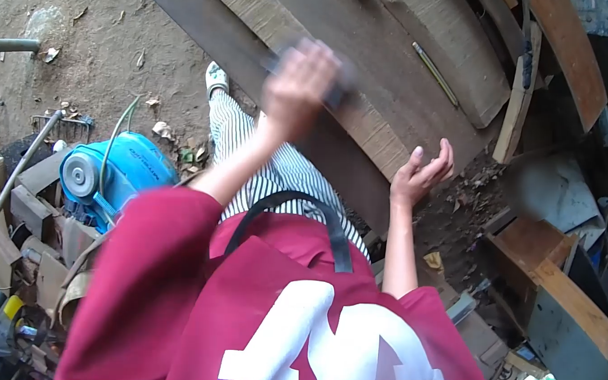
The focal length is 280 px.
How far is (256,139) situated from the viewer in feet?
1.12

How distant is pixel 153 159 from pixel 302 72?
93.0 cm

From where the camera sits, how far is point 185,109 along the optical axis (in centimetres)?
109.7

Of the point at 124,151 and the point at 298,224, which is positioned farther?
the point at 124,151

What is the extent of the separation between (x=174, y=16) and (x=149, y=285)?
36.2 cm

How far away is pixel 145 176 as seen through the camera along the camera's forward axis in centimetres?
87.6

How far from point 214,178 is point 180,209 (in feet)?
0.21

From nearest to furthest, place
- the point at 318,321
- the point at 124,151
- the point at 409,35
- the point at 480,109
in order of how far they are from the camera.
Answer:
the point at 318,321, the point at 409,35, the point at 480,109, the point at 124,151

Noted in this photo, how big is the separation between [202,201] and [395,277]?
0.994 ft

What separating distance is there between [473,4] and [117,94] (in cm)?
132.7

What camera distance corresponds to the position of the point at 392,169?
0.45 metres

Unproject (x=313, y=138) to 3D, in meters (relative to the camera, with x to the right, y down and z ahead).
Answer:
(0.014, -0.080, 0.423)

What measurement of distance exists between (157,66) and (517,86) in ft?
4.12

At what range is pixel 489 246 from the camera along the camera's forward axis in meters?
1.67

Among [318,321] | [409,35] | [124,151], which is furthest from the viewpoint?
[124,151]

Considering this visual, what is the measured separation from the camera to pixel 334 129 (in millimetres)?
415

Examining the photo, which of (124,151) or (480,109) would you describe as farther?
(124,151)

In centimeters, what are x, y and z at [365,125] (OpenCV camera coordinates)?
(9.5, -9.9, 41.1)

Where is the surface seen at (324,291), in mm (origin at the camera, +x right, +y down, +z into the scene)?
(19, 95, 247)

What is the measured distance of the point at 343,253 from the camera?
383 millimetres

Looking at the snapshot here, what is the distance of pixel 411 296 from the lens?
35.1 cm

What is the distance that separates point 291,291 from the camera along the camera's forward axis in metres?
0.23
